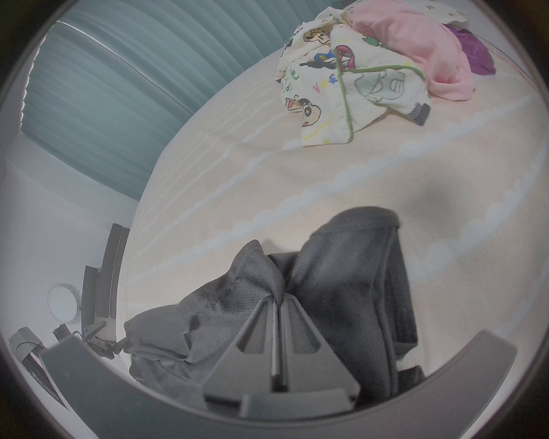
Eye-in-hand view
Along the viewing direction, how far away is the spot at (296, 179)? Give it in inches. It's roughly 5.3 inches from the lens.
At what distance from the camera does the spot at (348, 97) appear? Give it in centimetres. Approximately 10.3 centimetres.
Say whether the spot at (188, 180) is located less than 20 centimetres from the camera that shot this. No
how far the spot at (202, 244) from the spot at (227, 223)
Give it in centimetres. roughly 4.9 centimetres
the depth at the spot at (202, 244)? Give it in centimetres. The spot at (202, 244) sits about 17.7 centimetres away.
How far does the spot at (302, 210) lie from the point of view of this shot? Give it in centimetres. Depth: 11.9 centimetres.
